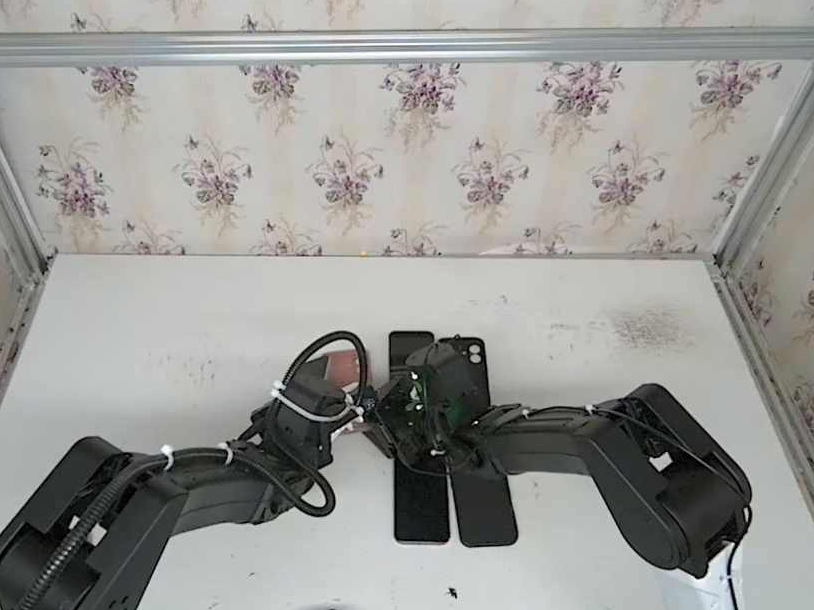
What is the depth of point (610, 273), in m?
1.252
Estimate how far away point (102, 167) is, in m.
1.169
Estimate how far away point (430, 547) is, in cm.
90.6
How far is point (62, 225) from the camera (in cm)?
122.6
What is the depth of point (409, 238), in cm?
126.2
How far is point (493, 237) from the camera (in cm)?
126.4
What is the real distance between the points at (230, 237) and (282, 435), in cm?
56.9
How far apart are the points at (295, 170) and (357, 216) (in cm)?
13.3
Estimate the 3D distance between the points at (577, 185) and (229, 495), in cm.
83.7
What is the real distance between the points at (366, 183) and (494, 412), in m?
0.526
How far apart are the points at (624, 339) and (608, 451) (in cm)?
60.8
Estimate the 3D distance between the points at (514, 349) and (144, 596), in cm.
73.0
